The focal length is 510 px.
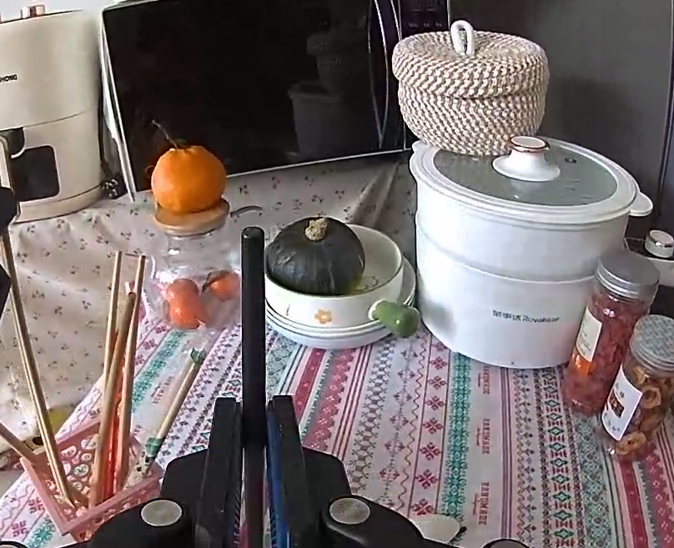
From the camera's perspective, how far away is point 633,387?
0.352 metres

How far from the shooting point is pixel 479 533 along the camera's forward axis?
34.1 cm

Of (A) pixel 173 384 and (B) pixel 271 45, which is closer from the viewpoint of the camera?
(A) pixel 173 384

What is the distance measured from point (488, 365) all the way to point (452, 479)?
0.146 m

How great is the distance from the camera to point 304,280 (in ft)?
1.640

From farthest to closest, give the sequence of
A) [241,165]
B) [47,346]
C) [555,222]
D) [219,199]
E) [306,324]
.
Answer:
[47,346] > [241,165] > [219,199] > [306,324] > [555,222]

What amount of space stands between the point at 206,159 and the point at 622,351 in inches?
17.34

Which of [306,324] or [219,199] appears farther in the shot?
[219,199]

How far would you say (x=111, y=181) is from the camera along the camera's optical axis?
0.688m

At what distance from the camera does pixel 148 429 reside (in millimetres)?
429

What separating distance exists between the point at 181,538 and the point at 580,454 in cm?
41.9

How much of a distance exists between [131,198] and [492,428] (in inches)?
21.70

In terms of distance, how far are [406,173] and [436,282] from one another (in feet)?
1.041

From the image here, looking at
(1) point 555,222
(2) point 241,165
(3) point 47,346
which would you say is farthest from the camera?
(3) point 47,346

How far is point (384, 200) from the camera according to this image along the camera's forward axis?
75.9 cm

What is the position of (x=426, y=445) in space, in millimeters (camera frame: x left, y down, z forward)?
(-79, 144, 417)

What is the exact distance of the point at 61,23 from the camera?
542 mm

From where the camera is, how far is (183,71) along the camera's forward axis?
0.554 metres

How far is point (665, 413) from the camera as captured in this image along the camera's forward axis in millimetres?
354

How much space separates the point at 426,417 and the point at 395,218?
0.399 metres

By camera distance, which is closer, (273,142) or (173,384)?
(173,384)

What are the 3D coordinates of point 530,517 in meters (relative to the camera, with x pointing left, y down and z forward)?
(-0.157, 0.185, 0.348)

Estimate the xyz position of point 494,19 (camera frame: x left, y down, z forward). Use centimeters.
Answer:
(-25.2, -38.3, 69.3)
